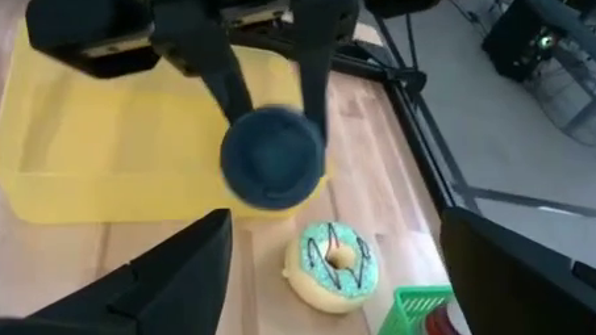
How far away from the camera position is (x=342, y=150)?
1.680ft

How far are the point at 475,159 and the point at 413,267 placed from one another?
2.051m

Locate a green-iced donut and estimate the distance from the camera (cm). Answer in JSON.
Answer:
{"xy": [337, 263], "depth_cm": 37.5}

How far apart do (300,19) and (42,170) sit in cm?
27.9

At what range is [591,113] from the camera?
2.873 meters

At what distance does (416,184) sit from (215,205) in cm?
26.7

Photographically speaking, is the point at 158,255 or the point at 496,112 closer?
the point at 158,255

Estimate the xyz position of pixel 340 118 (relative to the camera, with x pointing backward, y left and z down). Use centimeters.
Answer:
(-55.5, -5.5, -6.4)

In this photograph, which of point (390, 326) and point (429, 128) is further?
point (429, 128)

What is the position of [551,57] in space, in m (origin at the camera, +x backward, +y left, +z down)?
(-3.170, -1.938, -0.843)

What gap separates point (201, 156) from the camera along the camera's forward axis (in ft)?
1.392

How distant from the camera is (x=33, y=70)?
38.0 cm

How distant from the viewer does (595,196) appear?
2.481 meters

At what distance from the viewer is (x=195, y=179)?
1.058 feet

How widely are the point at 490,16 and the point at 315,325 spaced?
437.4cm

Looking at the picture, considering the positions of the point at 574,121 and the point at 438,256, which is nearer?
the point at 438,256

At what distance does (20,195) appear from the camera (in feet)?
0.946

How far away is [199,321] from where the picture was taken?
0.269ft
